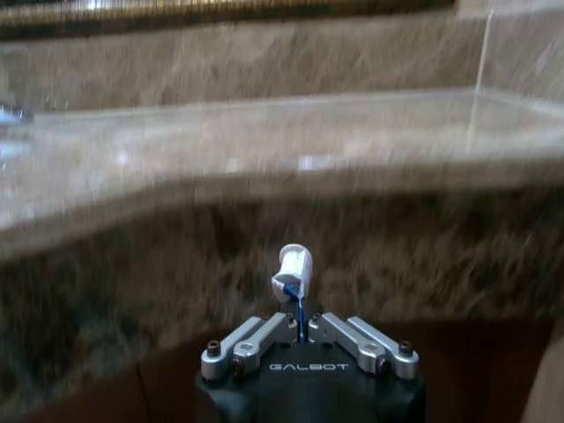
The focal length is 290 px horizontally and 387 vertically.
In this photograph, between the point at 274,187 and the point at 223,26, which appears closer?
the point at 274,187

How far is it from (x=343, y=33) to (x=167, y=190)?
0.470m

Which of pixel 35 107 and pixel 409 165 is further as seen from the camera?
pixel 35 107

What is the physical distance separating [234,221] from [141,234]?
0.323ft

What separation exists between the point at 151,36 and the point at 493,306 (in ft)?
2.374

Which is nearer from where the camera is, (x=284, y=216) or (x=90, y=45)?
(x=284, y=216)

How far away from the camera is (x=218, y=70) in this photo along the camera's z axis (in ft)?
2.065

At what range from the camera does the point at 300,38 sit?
23.91 inches

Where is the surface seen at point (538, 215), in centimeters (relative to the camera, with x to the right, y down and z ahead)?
(29.6, -0.2, 32.9)

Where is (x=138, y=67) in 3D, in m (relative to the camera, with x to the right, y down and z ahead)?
(-0.325, -0.251, 0.634)

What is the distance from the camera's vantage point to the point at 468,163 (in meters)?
0.307

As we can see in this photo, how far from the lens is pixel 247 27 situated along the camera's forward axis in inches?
23.81

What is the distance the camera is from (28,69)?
64.3cm

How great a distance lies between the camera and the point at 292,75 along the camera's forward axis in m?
0.628

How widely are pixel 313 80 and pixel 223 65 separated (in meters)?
0.199

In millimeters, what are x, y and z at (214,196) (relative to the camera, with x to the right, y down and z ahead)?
(-78, -17, 318)

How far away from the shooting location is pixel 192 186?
0.316 m

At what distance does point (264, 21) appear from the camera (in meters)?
0.601

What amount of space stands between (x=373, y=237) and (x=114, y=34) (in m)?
0.636

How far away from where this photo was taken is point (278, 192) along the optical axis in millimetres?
318

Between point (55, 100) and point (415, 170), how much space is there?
2.549 ft
